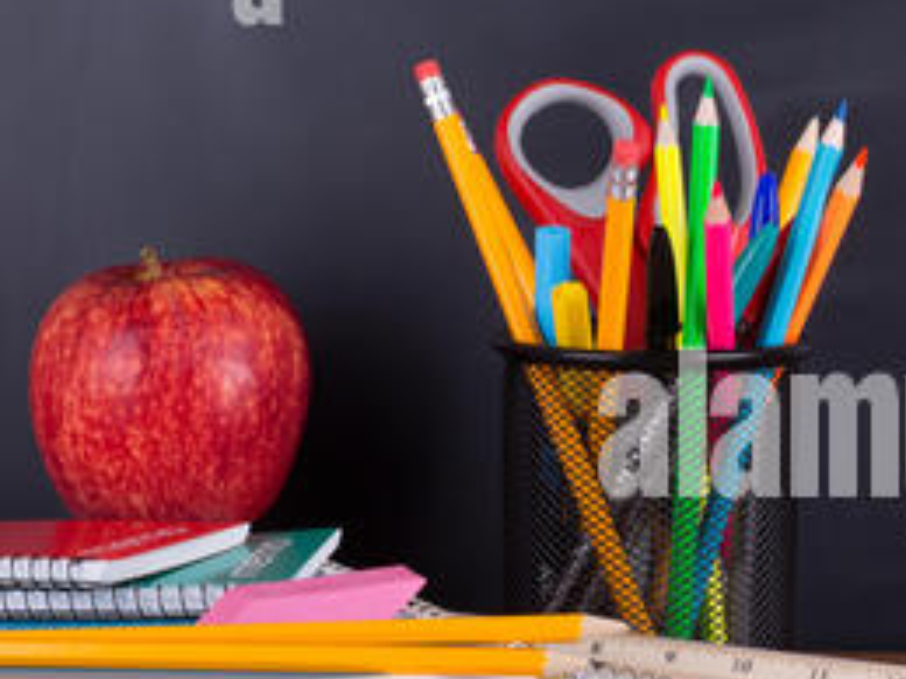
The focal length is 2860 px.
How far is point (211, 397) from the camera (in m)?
0.91
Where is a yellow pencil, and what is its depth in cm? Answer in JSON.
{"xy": [529, 334], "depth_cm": 88.7}
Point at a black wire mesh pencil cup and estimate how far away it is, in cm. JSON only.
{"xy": [652, 491], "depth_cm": 87.0}
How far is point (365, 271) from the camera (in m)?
0.99
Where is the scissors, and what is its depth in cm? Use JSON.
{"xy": [620, 127], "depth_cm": 90.8}
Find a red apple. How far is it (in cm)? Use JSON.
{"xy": [169, 393], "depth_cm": 90.1}
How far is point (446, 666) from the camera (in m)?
0.75
